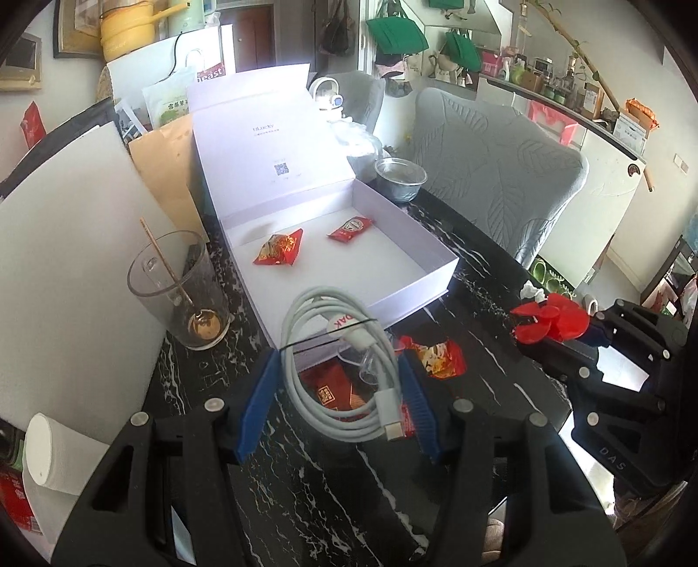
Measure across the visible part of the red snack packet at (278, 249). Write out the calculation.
Actual size ≈ 3.9 cm
Opposite edges: (278, 234), (278, 264)
Apparent size = 264 - 234 = 30 px
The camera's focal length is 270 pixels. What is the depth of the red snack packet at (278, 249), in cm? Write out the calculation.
Depth = focal length × actual size / apparent size = 270 × 3.9 / 30 = 35.1 cm
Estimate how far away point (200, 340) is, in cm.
25.3
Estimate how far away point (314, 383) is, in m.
0.238
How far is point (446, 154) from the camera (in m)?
0.549
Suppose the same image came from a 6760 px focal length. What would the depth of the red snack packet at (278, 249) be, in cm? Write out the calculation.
Depth = focal length × actual size / apparent size = 6760 × 3.9 / 30 = 878.8 cm
